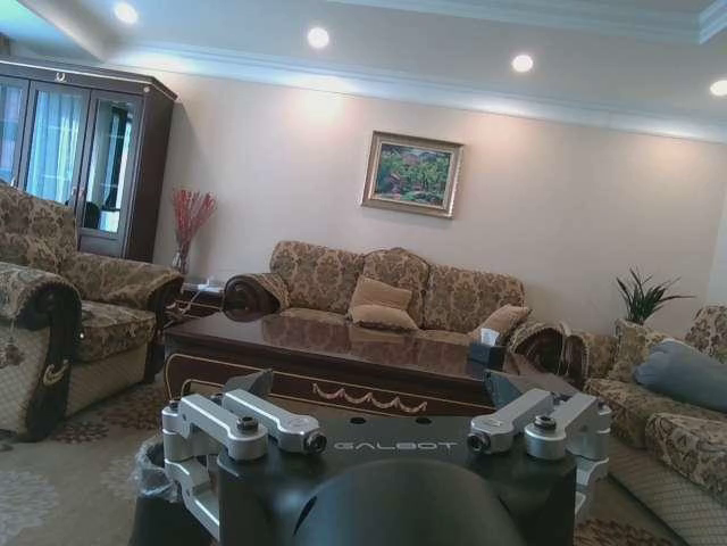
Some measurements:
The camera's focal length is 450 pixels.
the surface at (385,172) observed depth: 390 cm
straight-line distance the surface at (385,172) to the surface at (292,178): 83 cm
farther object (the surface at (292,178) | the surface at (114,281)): the surface at (292,178)
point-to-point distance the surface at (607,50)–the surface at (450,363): 256 cm
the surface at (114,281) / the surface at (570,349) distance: 280 cm
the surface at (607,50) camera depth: 303 cm
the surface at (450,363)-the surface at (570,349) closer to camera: the surface at (450,363)
